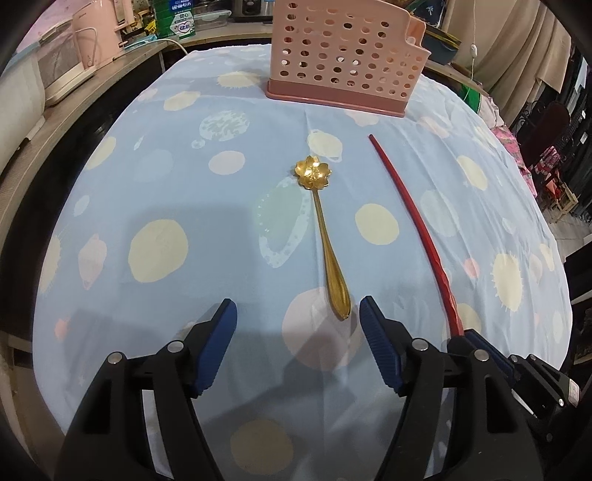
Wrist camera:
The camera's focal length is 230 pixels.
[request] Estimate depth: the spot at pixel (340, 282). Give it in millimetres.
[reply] ~134 millimetres
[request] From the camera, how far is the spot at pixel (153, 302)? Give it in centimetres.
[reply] ~11.6 centimetres
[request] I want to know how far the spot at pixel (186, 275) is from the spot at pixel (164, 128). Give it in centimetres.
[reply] ~17.0 centimetres
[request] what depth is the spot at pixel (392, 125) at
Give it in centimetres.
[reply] ~22.6 centimetres
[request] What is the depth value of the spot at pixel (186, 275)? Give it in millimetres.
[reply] ~127 millimetres
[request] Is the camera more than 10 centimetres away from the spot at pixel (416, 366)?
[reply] No
